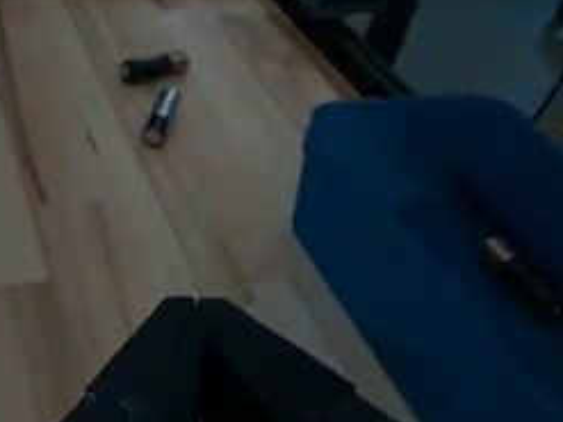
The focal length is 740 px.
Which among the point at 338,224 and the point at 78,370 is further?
the point at 338,224

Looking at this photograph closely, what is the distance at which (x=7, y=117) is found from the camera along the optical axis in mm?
416

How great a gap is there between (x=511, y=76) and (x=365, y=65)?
2.288 metres

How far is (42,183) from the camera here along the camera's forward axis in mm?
382

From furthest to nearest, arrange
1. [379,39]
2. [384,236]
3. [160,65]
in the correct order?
[379,39] → [160,65] → [384,236]

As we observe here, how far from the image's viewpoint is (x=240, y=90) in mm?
505

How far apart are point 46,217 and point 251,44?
25.3 centimetres

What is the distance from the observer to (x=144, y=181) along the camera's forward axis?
0.406m

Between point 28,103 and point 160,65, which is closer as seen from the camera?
point 28,103

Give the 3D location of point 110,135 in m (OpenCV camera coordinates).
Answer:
(-0.102, -0.045, 0.429)

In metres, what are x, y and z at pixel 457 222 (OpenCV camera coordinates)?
(0.094, 0.006, 0.442)

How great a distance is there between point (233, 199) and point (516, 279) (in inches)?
5.89

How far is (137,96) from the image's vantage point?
1.537ft

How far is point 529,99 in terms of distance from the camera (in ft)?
8.496

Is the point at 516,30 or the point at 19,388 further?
the point at 516,30

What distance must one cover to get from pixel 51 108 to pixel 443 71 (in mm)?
2297

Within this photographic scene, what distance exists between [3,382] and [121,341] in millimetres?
56

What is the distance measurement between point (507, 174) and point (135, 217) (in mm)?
199

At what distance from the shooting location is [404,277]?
1.077 feet

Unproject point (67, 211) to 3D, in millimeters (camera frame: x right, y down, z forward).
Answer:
(-111, 0, 371)

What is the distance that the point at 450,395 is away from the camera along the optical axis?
0.313 metres

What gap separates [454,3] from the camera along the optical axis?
308.6cm

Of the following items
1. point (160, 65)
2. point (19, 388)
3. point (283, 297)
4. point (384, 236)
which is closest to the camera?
point (19, 388)
